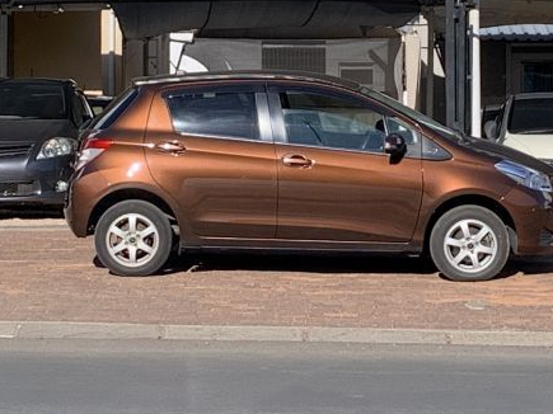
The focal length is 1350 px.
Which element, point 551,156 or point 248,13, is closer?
point 551,156

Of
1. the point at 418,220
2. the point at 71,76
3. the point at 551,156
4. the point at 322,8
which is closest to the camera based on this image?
the point at 418,220

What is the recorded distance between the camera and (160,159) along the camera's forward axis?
11.1m

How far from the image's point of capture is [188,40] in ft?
77.0

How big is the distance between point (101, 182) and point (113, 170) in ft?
0.48

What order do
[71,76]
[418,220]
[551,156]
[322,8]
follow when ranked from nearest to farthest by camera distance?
[418,220] → [551,156] → [322,8] → [71,76]

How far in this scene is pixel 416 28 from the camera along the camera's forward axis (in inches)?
955

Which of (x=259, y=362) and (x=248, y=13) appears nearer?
(x=259, y=362)

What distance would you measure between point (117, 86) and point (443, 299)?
16.9m

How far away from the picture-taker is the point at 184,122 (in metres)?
11.3

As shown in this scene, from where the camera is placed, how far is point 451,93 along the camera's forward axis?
1551 centimetres

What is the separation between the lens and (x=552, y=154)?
14519 millimetres

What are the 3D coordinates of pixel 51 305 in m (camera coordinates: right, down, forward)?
(-1.70, 0.74, 10.34)

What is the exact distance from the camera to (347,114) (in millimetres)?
11168

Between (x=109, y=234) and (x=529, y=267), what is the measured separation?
3719mm

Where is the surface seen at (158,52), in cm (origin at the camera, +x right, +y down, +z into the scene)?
(-214, -279, 2446)

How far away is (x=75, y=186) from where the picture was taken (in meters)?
11.3

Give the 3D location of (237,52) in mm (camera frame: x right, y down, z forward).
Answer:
(-713, -2790, 24405)

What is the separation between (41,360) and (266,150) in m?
3.04

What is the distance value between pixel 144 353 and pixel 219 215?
92.4 inches

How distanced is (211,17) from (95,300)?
9.69 metres

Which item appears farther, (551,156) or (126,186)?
(551,156)

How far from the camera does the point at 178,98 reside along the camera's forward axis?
11.3 metres
